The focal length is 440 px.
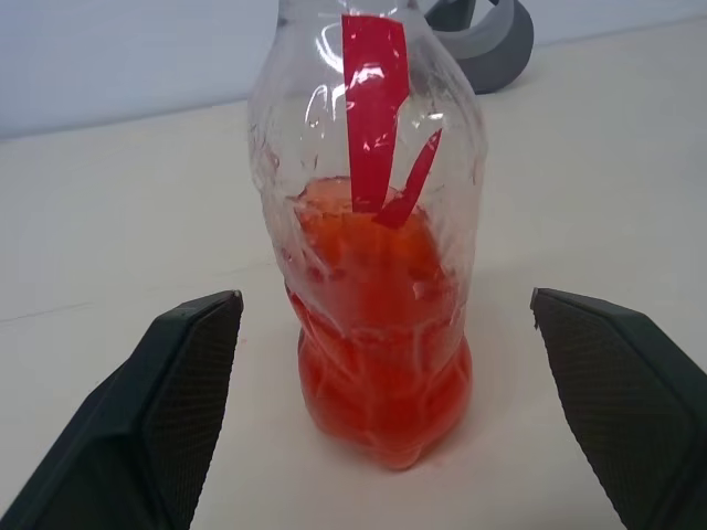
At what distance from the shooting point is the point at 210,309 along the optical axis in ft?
0.272

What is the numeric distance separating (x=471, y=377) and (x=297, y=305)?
0.070 metres

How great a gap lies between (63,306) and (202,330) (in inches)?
8.05

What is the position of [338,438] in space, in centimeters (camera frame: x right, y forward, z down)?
(-0.5, 14.4, 5.7)

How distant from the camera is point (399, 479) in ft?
0.466

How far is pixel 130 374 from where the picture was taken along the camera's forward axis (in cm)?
6.5

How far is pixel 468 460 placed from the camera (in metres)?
0.143

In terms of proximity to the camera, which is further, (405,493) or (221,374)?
(405,493)

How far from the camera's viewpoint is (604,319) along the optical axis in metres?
0.075

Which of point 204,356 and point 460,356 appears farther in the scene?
point 460,356

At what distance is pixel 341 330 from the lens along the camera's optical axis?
12.0 centimetres

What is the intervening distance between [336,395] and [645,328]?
8.9 cm

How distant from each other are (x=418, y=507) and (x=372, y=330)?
0.201 feet

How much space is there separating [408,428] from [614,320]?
8.0cm

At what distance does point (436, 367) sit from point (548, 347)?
0.043 metres

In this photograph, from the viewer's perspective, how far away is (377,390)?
0.130 meters

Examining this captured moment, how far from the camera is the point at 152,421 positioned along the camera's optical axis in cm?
6.0

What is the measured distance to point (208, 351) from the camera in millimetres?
79

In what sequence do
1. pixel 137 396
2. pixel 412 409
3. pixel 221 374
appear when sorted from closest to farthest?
pixel 137 396
pixel 221 374
pixel 412 409

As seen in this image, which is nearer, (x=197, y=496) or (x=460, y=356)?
(x=197, y=496)

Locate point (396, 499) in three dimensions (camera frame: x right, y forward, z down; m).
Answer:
(0.013, 0.137, 0.074)

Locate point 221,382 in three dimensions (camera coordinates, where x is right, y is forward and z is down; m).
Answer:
(-0.026, 0.086, 0.023)

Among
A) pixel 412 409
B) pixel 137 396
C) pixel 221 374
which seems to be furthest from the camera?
pixel 412 409
